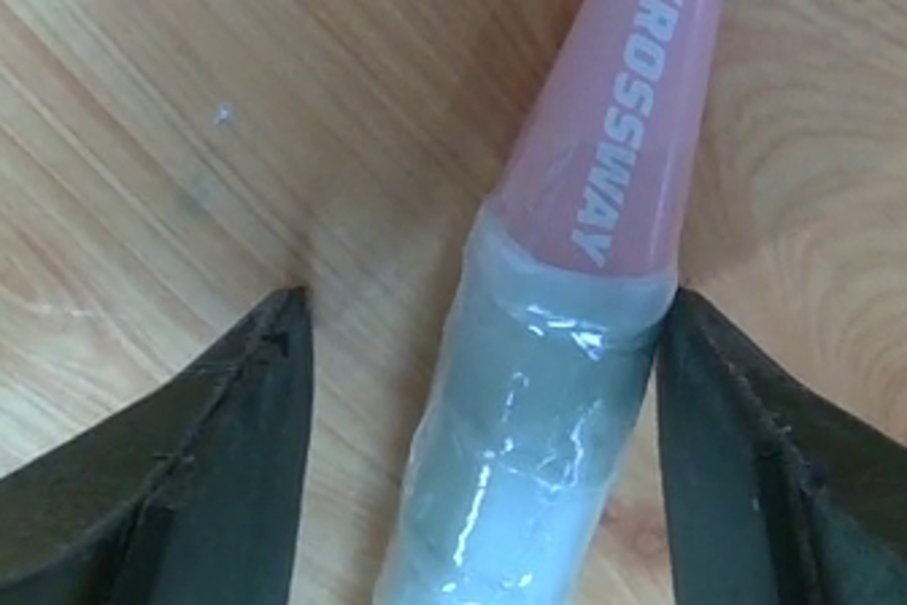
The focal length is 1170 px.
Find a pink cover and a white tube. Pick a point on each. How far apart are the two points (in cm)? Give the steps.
Pink cover: pixel (606, 149), depth: about 12.5 cm
White tube: pixel (549, 333), depth: about 13.2 cm
Difference across the image: about 2.1 cm
Depth difference = 13.2 - 12.5 = 0.7 cm
Total distance = sqrt(difference across the image^2 + depth difference^2) = sqrt(2.1^2 + 0.7^2) = 2.2 cm
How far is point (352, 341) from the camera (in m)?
0.155
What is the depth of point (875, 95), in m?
0.141
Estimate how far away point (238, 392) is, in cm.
10.3
